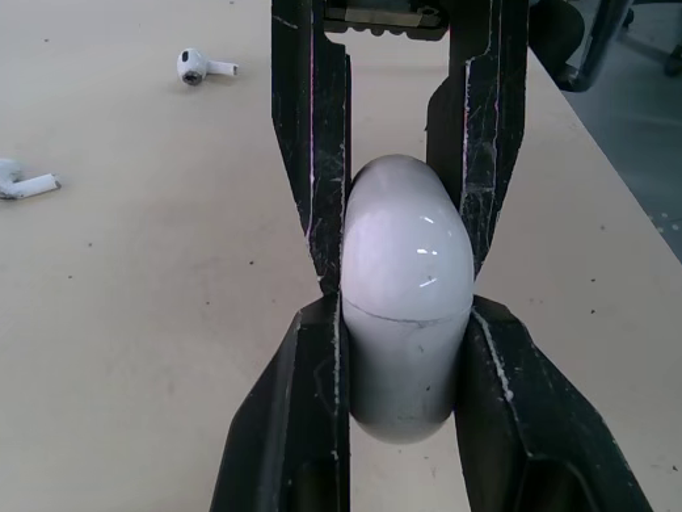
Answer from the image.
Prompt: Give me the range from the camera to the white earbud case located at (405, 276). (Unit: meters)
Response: approx. 0.071 m

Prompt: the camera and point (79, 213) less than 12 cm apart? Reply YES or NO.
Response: NO

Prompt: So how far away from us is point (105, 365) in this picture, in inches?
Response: approx. 6.2 in

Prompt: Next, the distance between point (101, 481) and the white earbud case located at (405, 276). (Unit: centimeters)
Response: approx. 11.2 cm

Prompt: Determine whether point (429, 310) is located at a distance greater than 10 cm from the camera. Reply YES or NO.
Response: NO

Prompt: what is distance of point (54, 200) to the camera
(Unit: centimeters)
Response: approx. 20.8 cm

